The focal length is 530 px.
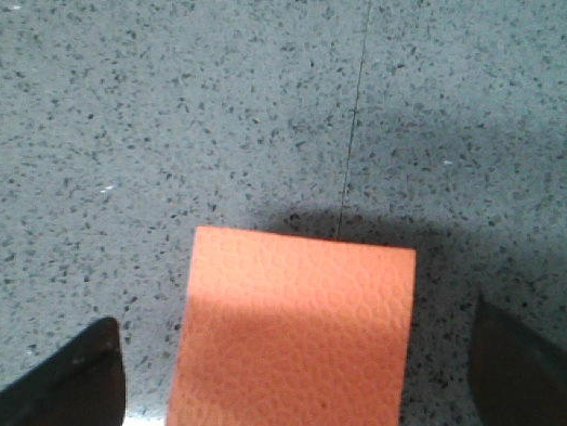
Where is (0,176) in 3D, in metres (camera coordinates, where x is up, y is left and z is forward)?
(0.015, 0.116, 0.221)

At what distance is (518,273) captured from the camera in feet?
0.651

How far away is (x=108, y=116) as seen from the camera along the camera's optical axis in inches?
8.77

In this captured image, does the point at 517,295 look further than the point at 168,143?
No

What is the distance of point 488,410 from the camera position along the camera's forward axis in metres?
0.106

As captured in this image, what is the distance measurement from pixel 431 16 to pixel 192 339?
164 millimetres

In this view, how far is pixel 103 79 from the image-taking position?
22.6cm

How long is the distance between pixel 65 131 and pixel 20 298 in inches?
2.72

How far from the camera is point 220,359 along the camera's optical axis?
14.0 centimetres

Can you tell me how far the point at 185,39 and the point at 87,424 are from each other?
0.173 meters

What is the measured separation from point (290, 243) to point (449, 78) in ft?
0.375

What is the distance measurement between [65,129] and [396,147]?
13.6 cm

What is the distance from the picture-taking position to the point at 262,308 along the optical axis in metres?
0.142

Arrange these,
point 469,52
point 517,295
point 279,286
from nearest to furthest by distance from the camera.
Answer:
point 279,286 → point 517,295 → point 469,52

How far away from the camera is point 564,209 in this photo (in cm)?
20.2

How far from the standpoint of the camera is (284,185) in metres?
0.211

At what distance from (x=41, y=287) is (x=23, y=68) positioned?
94mm

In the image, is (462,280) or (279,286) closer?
(279,286)

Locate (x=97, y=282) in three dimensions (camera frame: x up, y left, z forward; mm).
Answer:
(-27, 72, 209)

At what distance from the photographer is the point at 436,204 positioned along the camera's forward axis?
8.09 inches

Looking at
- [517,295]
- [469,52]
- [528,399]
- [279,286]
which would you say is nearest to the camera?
[528,399]

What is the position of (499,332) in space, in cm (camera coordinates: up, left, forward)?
(-2.2, -4.0, 9.9)

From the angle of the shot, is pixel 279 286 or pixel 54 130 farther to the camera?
pixel 54 130
